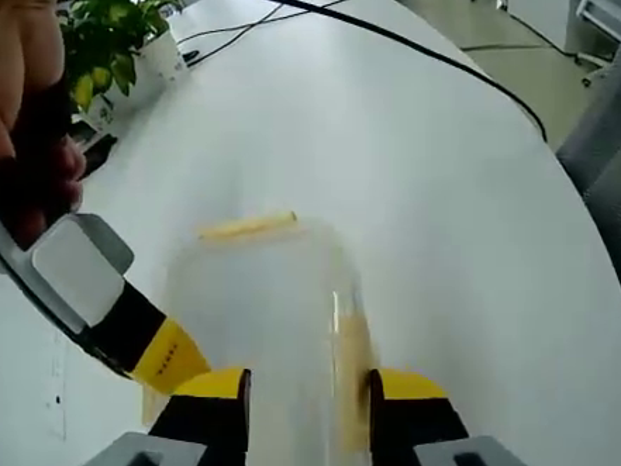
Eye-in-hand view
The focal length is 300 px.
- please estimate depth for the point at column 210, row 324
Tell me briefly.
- The depth of the point at column 210, row 324 is 224mm.
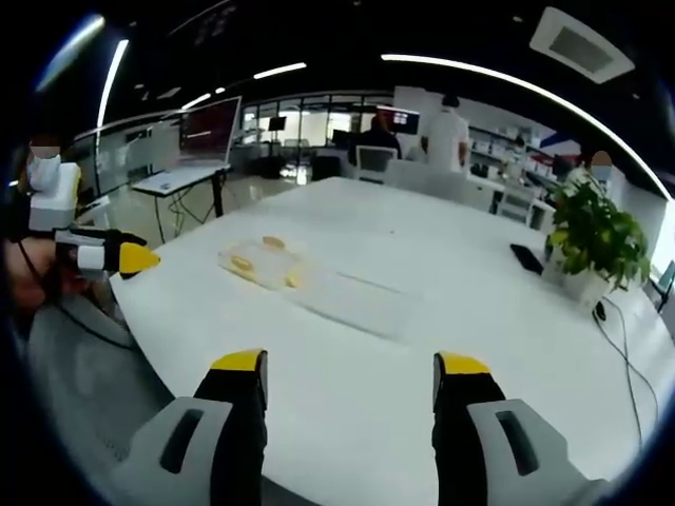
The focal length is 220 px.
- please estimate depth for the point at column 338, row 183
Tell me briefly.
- The depth of the point at column 338, row 183 is 1108mm.
